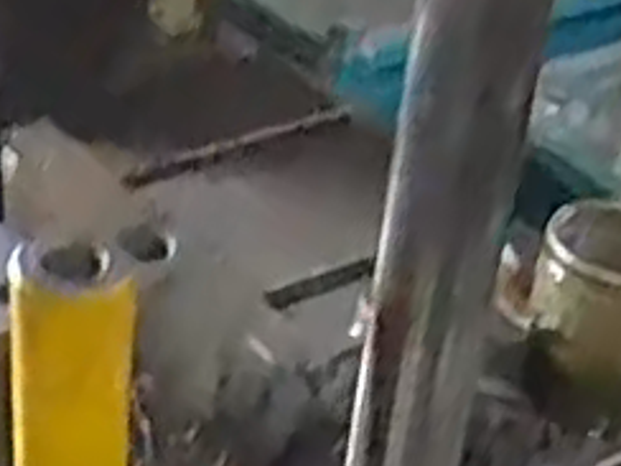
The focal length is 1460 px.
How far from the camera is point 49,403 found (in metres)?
0.480

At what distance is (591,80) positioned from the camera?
251.3 centimetres

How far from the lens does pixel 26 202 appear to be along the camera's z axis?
1017mm

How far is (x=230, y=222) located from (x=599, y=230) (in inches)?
9.80

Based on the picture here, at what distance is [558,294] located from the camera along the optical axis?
0.842m

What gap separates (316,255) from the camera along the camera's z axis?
97.6 centimetres

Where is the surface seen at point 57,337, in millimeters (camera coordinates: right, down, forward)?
(-81, 33, 464)

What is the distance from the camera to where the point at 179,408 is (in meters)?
0.579

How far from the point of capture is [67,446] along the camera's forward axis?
0.489 meters

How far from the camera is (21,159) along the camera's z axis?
1006 millimetres

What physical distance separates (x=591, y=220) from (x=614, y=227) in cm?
2.2

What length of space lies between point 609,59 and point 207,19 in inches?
59.71

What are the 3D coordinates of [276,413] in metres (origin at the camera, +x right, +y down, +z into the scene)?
(-0.017, 0.089, 0.716)

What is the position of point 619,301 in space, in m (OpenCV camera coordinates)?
(0.172, 0.039, 0.821)

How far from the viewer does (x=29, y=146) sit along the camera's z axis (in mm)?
1004
